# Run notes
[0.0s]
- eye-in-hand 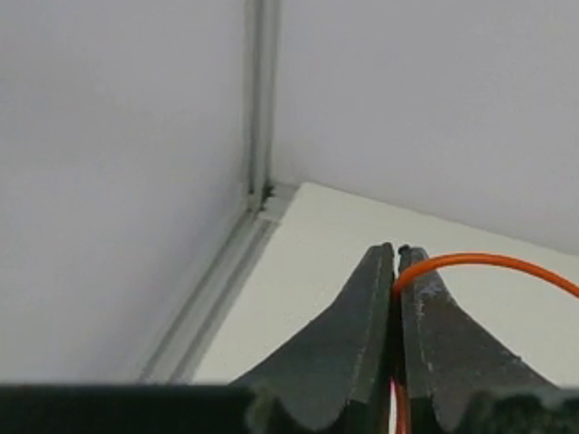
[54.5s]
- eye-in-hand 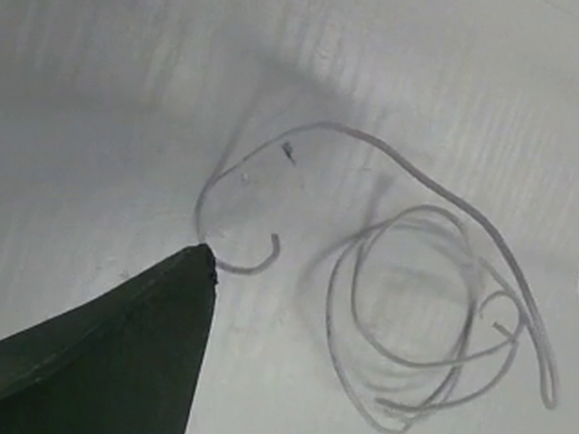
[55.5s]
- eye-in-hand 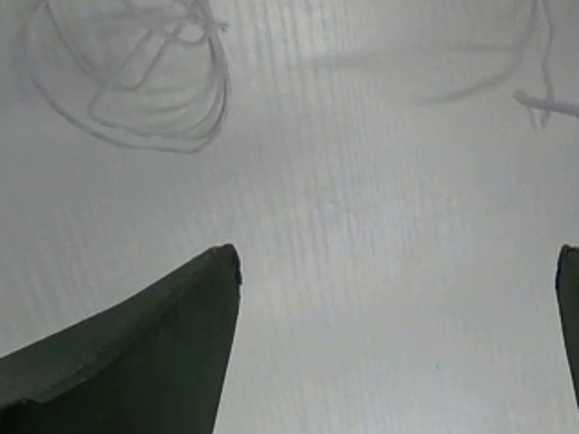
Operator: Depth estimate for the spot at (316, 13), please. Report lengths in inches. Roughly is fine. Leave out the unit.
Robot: 10
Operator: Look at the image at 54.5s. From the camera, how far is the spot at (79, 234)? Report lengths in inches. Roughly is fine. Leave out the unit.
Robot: 7
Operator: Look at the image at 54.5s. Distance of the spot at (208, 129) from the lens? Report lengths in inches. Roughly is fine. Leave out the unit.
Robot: 7
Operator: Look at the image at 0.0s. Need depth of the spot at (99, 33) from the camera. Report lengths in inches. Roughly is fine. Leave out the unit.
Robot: 20
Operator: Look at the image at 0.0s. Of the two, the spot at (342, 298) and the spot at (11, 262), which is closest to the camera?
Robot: spot at (342, 298)
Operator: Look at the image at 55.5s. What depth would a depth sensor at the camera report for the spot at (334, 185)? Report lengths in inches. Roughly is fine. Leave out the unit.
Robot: 11
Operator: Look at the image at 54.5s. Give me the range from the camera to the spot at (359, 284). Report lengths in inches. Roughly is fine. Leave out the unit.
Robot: 8
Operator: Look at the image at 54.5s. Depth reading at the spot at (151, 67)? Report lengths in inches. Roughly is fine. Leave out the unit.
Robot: 7
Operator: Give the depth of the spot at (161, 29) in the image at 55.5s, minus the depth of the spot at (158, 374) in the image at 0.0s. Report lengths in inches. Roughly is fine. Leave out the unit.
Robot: -20
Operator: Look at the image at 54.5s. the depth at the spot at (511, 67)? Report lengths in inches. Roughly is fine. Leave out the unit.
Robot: 8
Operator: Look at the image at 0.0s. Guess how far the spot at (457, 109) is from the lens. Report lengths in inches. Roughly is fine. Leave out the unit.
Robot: 31
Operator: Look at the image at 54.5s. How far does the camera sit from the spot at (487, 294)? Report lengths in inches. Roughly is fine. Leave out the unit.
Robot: 9
